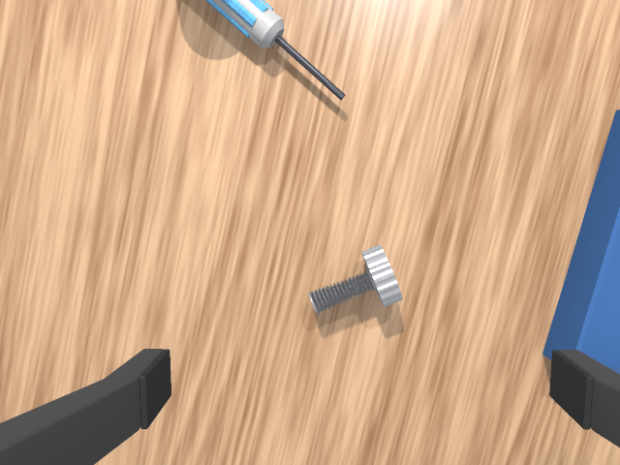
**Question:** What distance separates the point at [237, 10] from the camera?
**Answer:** 211 mm.

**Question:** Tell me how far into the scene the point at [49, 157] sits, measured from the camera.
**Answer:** 237 mm.

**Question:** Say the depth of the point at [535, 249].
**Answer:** 236 mm.

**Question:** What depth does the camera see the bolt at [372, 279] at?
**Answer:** 219 mm.

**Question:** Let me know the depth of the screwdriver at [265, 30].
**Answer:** 212 mm.

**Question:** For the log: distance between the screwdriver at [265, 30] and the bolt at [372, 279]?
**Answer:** 125 mm.

